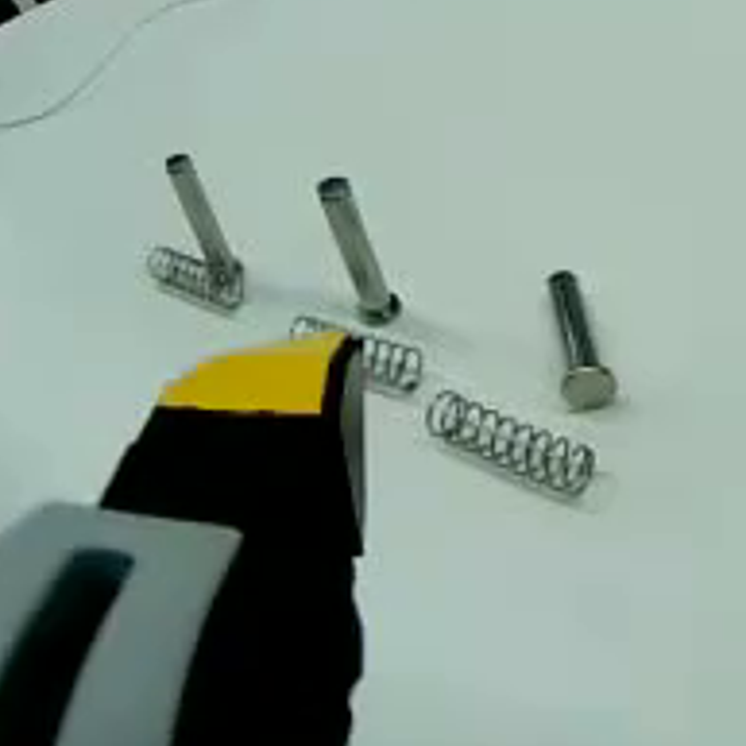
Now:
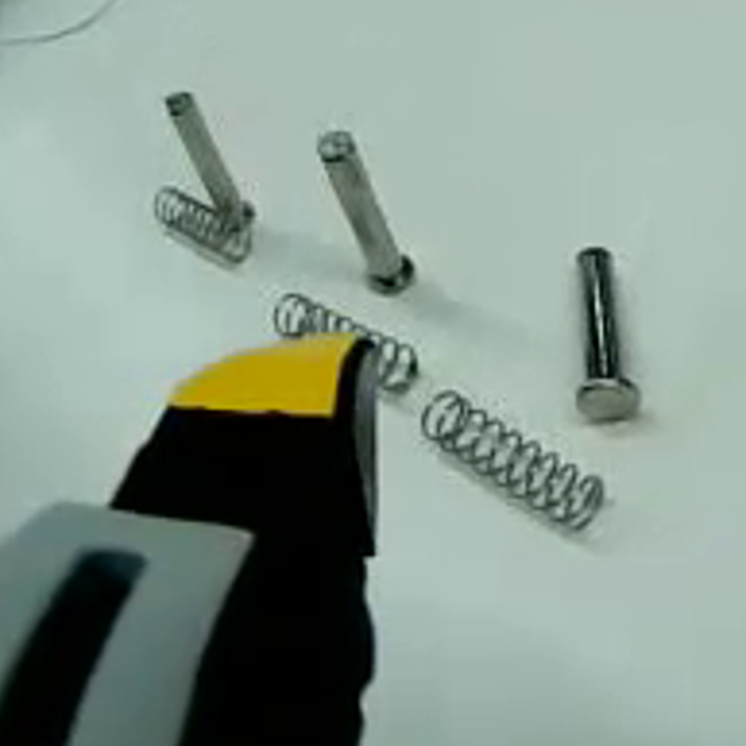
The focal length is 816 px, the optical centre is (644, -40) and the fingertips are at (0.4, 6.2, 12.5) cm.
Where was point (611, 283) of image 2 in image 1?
[580, 300]
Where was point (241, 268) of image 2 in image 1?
[236, 314]
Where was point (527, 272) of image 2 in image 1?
[503, 292]
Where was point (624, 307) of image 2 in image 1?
[595, 320]
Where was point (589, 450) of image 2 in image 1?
[577, 430]
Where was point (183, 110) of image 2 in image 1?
[181, 169]
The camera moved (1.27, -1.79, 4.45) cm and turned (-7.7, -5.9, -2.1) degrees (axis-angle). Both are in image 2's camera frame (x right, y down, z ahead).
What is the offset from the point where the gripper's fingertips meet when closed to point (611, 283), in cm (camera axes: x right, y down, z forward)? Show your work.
Same point in image 1: (580, 300)
Lens distortion: significant, but it mostly cancels in the depth
Without the rotation = (580, 300) rotated by (7.7, 5.9, 2.1) degrees = (655, 176)
Shift in y = 176 - 283 = -107 px
Pixels from centre = 176 - (-40) = 216 px
Depth = (focal length * move down - pixels from centre * move ahead) / shift = (816 * (-1.79) - 216 * 4.45) / (-107) = (-1460.64 - 961.2) / (-107) = -2421.84 / (-107) = 22.6 cm
Right of the camera ~ -1.0 cm
Down from the camera ~ 9.5 cm
Offset = (right, down, depth) - fingertips = (-1.0, 9.5, 22.6) - (0.4, 6.2, 12.5) = (-1.4, 3.3, 10.1) cm
Would closing now pinch that exact spot? no
